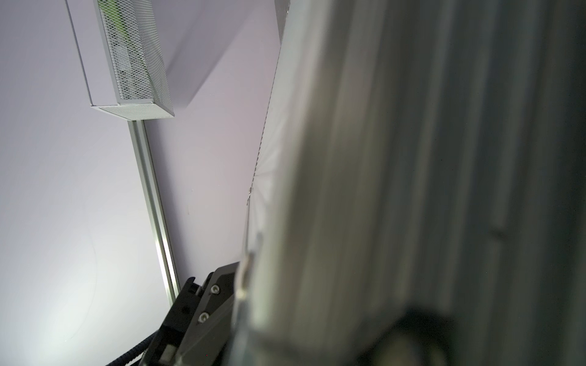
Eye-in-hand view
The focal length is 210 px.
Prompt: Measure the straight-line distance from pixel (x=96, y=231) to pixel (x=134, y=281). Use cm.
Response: 15.4 centimetres

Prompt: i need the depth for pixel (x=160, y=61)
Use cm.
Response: 47.2 centimetres

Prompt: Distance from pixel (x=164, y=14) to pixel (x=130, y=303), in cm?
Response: 71.2 centimetres

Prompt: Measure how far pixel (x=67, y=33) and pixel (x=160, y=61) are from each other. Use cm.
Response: 22.9 centimetres

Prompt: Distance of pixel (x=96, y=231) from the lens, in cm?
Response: 52.0 centimetres

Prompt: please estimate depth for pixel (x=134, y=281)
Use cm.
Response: 54.8 centimetres

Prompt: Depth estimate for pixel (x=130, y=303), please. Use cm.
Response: 55.1 centimetres

